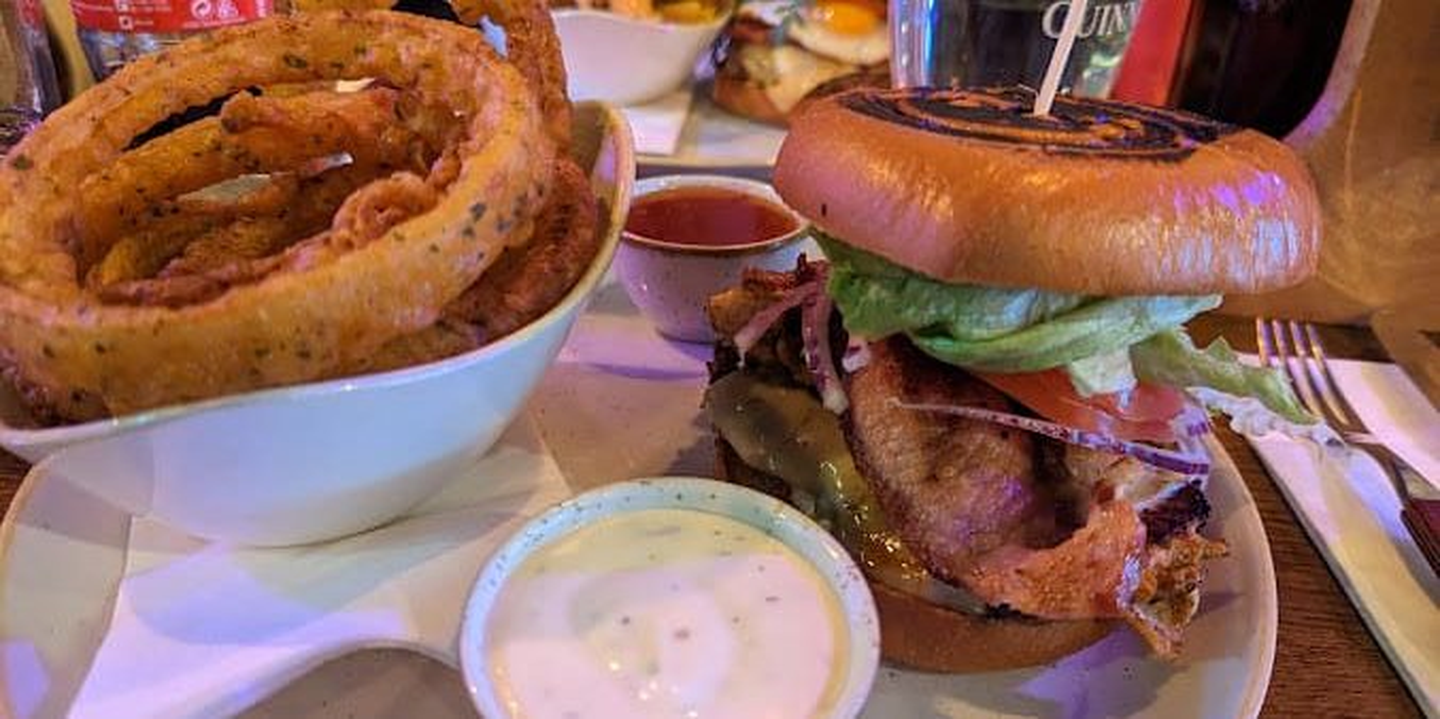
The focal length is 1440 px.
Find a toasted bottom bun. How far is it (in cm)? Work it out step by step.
Position in the image: (936, 622)
Edge pixels: (715, 469), (1056, 660)
Size in pixels = sqrt((1056 - 715)^2 + (660 - 469)^2) = 391 px
True size ≈ 8.2 cm
Depth = focal length * true size / size in pixels = 1440 * 8.2 / 391 = 30.2 cm
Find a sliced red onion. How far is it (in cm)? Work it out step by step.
Position in the image: (1075, 439)
Edge pixels: (892, 400), (1207, 464)
Size in pixels = sqrt((1207 - 892)^2 + (464 - 400)^2) = 321 px
True size ≈ 6.9 cm
Depth = focal length * true size / size in pixels = 1440 * 6.9 / 321 = 31.0 cm
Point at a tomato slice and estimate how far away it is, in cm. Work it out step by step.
Position in the image: (1098, 409)
Edge pixels: (977, 375), (1170, 420)
Size in pixels = sqrt((1170 - 977)^2 + (420 - 375)^2) = 198 px
True size ≈ 4.3 cm
Depth = focal length * true size / size in pixels = 1440 * 4.3 / 198 = 31.3 cm
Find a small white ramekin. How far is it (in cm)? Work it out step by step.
Position in the image: (700, 264)
Edge pixels: (630, 296), (798, 213)
Size in pixels = sqrt((798 - 630)^2 + (296 - 213)^2) = 187 px
True size ≈ 5.2 cm
Depth = focal length * true size / size in pixels = 1440 * 5.2 / 187 = 40.0 cm
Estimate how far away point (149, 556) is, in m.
0.297
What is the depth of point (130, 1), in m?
0.441
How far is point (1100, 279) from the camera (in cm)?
28.0
